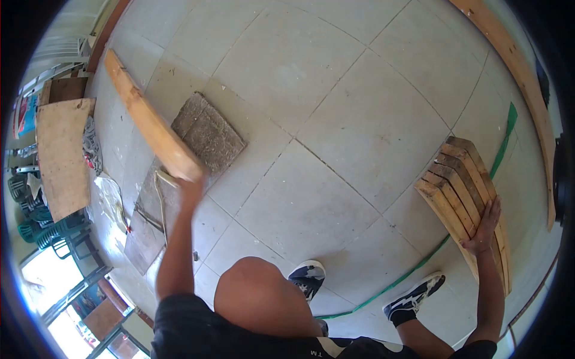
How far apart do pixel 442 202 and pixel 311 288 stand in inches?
16.93

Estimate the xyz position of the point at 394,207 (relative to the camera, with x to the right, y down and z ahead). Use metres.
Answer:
(0.274, 0.071, 0.413)

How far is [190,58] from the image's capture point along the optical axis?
42.5cm

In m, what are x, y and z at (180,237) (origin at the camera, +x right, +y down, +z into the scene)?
(-0.207, 0.111, 0.302)

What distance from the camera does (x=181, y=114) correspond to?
0.452 meters

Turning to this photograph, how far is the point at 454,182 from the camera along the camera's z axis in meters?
0.271

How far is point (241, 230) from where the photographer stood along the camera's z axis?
53.9 centimetres

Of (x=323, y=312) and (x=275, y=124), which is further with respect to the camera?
(x=323, y=312)

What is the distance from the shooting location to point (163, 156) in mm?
455

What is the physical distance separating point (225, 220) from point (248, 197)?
0.123 metres

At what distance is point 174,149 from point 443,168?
67.1 centimetres

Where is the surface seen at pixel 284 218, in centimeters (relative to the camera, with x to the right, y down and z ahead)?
(-1.0, 10.5, 49.5)

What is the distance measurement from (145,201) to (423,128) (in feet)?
3.238

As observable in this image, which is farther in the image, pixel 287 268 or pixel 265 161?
pixel 287 268

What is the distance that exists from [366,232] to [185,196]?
1.507 feet

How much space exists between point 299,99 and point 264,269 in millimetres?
359

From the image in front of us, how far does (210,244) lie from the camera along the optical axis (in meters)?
0.592

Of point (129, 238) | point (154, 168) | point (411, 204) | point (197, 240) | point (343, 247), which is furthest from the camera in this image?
point (129, 238)

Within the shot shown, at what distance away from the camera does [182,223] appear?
12.53 inches

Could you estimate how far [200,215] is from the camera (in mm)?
567

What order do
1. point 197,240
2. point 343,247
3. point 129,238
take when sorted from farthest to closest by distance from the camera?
point 129,238 > point 197,240 > point 343,247

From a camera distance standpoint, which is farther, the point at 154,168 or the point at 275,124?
the point at 154,168

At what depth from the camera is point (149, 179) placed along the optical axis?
1.841 ft
